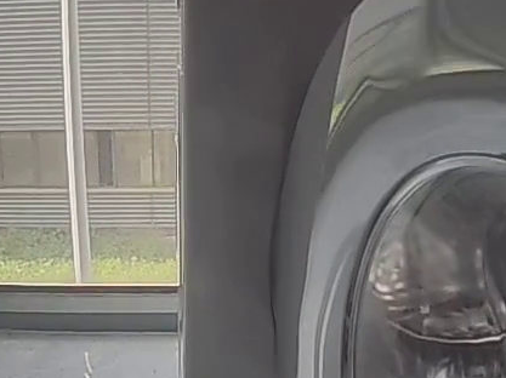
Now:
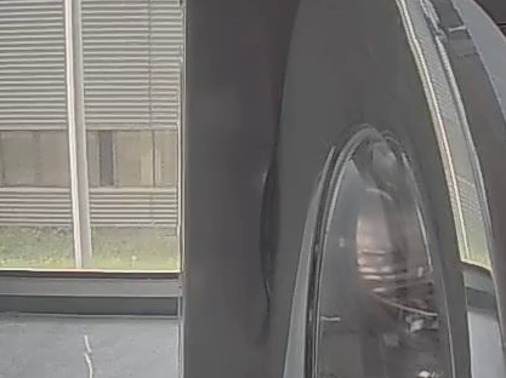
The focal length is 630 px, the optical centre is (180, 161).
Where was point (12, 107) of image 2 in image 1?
[9, 106]
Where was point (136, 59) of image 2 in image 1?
[135, 59]
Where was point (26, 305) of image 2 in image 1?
[22, 321]
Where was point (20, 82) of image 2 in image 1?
[16, 82]
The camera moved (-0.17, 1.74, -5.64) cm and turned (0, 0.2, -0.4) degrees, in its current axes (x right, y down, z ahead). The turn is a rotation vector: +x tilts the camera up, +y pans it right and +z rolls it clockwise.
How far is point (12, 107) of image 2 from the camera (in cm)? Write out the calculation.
In image 1: (9, 106)
Lens distortion: small
Corrected for the turn = (9, 106) rotated by (0, -0.2, 0.4) degrees = (7, 105)
Parallax in x = 7 - 12 = -5 px, too small to triangulate
Depth ≈ 118.0 cm
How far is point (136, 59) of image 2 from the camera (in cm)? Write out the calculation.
In image 1: (135, 59)
Lens distortion: small
Corrected for the turn = (135, 59) rotated by (0, -0.2, 0.4) degrees = (134, 59)
Parallax in x = 134 - 136 = -2 px, too small to triangulate
Depth ≈ 115.2 cm
